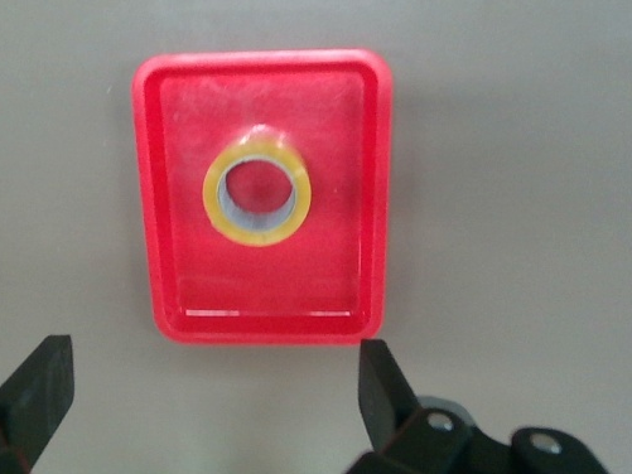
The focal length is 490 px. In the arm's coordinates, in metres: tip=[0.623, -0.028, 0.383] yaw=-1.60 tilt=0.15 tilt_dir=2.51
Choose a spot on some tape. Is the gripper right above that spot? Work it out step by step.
Tape: pixel (245, 227)
Spot straight below the gripper: (266, 155)
Offset right in the image ~ -0.023 m
Offset up in the image ~ -0.079 m
Image right, in the arm's axes = (cos(yaw), sin(yaw)) = (cos(-1.60), sin(-1.60)) = (-0.029, -1.000)
Image up, in the arm's axes = (-sin(yaw), cos(yaw)) = (1.000, -0.029)
Move = offset right * image right + offset up * image up = -0.023 * (-0.029, -1.000) + (-0.079) * (1.000, -0.029) = (-0.078, 0.025) m
Target = tip + move = (0.623, -0.028) + (-0.078, 0.025) = (0.545, -0.003) m
Length of the move = sqrt((-0.078)**2 + 0.025**2) = 0.082 m
Lined up (within 0.02 m)? 0.082 >= 0.02, so no
